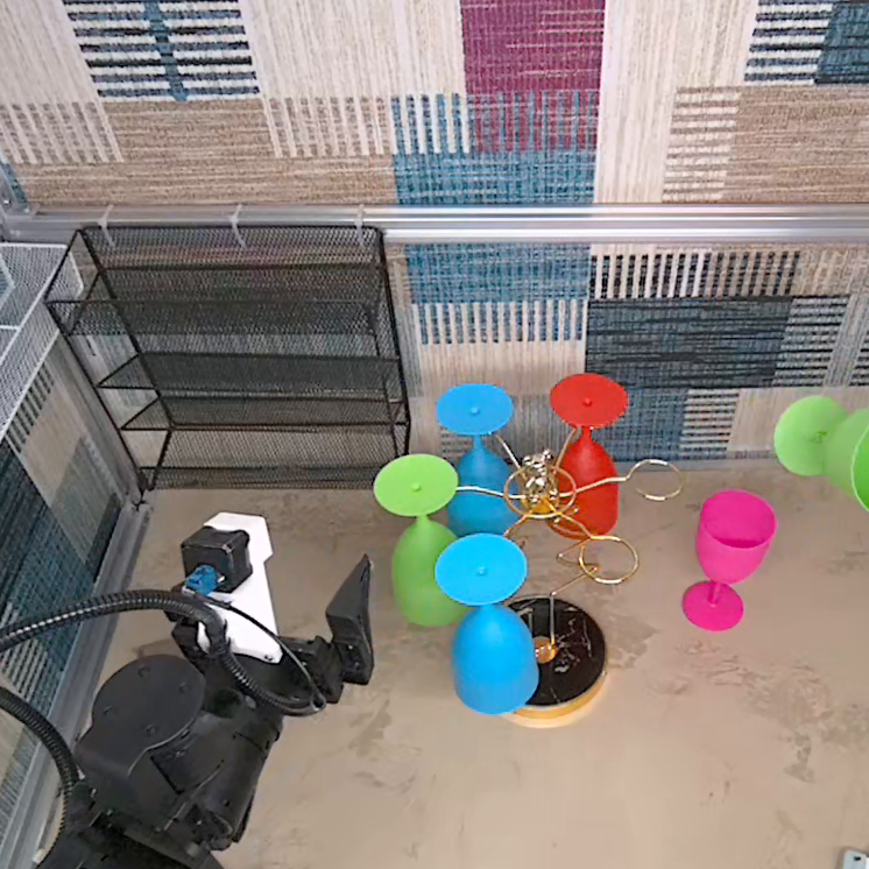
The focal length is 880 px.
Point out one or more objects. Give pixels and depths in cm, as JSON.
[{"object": "black wire shelf", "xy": [296, 336], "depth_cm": 110.1}, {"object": "gold wine glass rack", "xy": [571, 649], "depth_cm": 101.9}]
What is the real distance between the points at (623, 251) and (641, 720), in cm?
53.8
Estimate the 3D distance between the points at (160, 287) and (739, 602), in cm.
78.7
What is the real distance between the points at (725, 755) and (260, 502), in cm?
68.4
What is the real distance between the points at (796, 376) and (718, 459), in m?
0.161
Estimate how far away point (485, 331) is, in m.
1.102
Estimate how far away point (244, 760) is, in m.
0.527
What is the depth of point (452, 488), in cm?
79.1
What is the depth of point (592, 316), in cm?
108.9
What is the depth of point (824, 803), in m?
0.932
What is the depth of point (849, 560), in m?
1.132
